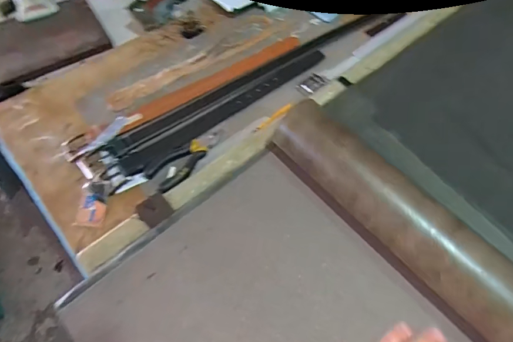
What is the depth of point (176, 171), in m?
0.601
